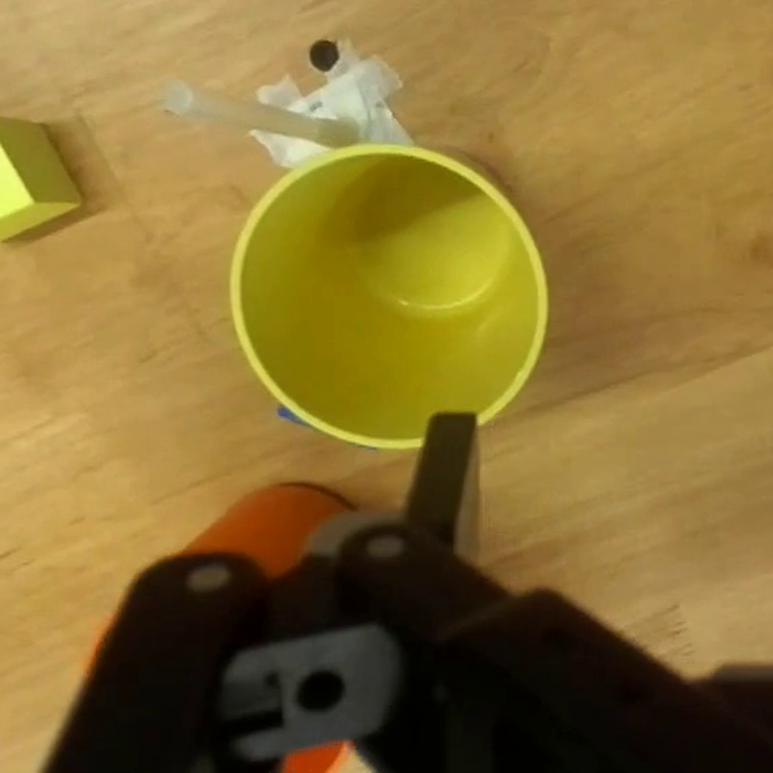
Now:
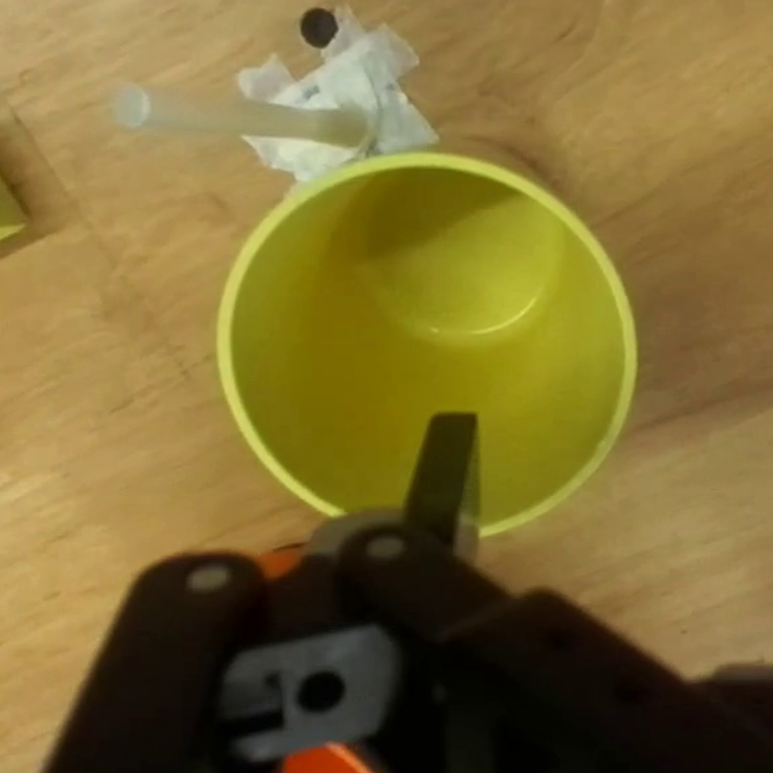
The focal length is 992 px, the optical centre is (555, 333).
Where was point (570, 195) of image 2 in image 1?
[521, 197]
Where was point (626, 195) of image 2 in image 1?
[566, 199]
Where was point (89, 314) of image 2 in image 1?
[126, 280]
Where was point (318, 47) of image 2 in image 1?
[322, 71]
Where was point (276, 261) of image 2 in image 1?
[278, 226]
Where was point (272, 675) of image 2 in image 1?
on the gripper
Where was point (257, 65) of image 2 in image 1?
[273, 83]
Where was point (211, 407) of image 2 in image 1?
[221, 362]
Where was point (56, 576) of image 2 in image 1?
[82, 503]
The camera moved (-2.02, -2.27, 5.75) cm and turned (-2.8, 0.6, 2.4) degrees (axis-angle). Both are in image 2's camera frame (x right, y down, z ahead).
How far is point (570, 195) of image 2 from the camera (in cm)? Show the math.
In image 1: (521, 197)
Lens distortion: small
Without the rotation = (521, 197) rotated by (2.8, -0.6, -2.4) degrees = (504, 149)
Shift in x = 504 - 570 = -66 px
Pixels from centre = 504 - 555 = -51 px
Depth = (focal length × move right - pixels from centre × move ahead) / shift = (992 × (-2.02) - (-51) × 5.75) / (-66) = (-2003.84 - (-293.25)) / (-66) = -1710.59 / (-66) = 25.9 cm
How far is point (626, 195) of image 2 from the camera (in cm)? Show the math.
In image 1: (566, 199)
Lens distortion: small
Without the rotation = (566, 199) rotated by (2.8, -0.6, -2.4) degrees = (549, 149)
Shift in x = 549 - 626 = -77 px
Pixels from centre = 549 - 555 = -6 px
Depth = (focal length × move right - pixels from centre × move ahead) / shift = (992 × (-2.02) - (-6) × 5.75) / (-77) = (-2003.84 - (-34.5)) / (-77) = -1969.34 / (-77) = 25.6 cm
